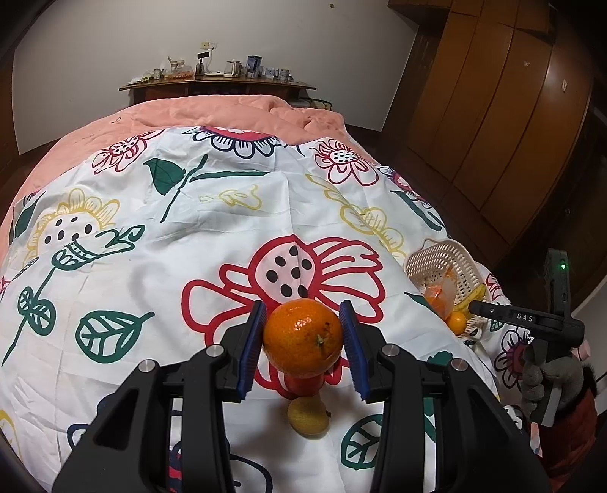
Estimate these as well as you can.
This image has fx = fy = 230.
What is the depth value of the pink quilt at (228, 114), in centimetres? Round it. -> 70 cm.
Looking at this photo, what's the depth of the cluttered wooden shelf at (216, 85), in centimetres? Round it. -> 180 cm.
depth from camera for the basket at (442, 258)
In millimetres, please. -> 386 mm.
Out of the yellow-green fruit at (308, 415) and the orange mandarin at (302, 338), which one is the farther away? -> The yellow-green fruit.
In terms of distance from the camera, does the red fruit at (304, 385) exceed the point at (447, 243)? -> Nope.
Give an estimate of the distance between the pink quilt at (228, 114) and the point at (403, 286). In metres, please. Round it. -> 0.79 m.
